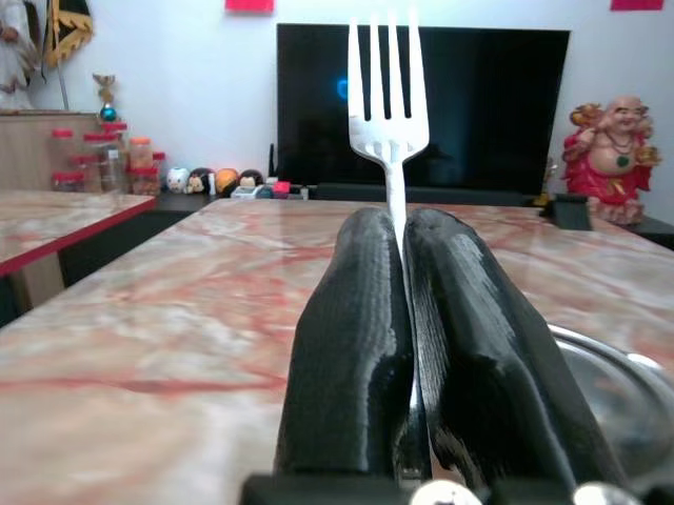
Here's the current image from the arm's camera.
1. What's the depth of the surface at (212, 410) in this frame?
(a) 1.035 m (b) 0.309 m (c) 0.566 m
(b)
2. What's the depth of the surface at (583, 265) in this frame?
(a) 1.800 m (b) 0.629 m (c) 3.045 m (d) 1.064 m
(b)
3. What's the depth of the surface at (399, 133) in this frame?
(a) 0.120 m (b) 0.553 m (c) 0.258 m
(a)
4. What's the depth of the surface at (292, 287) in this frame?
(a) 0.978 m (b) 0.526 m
(b)
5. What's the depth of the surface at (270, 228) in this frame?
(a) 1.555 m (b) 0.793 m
(b)
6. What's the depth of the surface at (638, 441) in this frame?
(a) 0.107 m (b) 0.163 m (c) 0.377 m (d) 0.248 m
(d)
